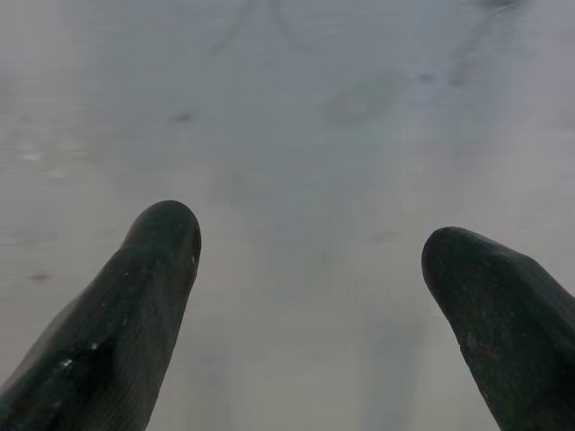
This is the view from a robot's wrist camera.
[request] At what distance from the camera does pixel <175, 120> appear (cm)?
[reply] 35.2 cm.
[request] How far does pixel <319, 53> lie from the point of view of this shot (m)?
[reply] 0.345 m.
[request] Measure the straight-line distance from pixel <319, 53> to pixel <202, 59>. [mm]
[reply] 109 mm.
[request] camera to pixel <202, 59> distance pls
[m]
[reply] 0.332 m.
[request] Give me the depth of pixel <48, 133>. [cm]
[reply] 33.7 cm.
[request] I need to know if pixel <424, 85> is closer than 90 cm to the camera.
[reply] Yes.
